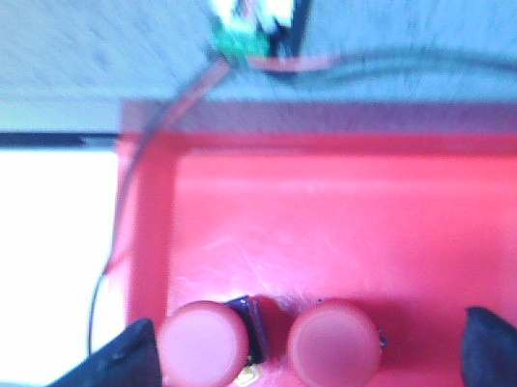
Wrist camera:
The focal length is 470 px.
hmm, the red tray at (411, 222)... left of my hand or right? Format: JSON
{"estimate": "right"}
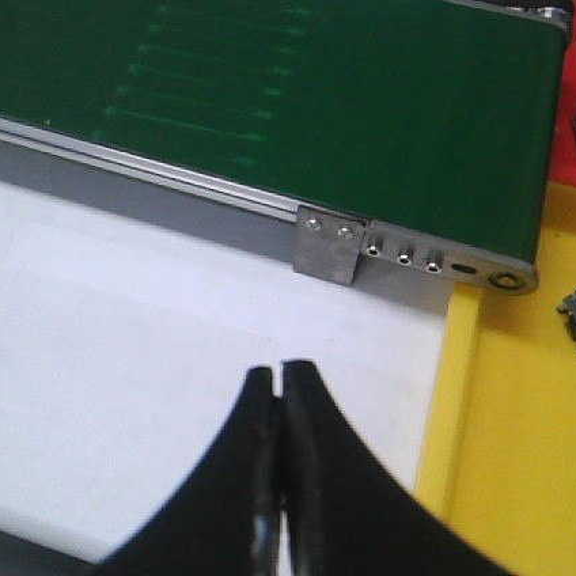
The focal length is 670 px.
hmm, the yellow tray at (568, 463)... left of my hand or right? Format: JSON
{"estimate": "right"}
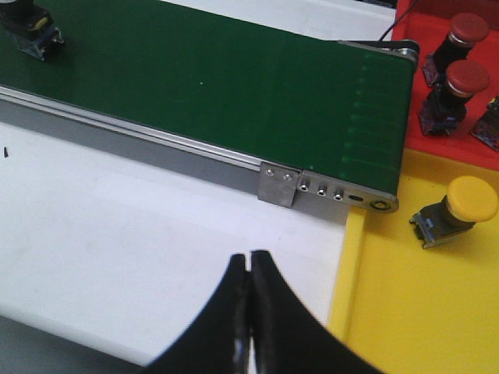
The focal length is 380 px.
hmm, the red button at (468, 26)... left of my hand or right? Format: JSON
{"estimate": "right"}
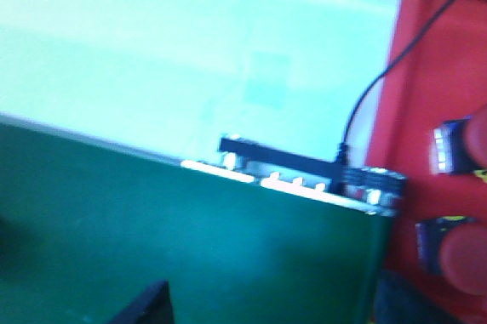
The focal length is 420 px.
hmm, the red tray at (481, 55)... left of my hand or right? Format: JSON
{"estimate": "right"}
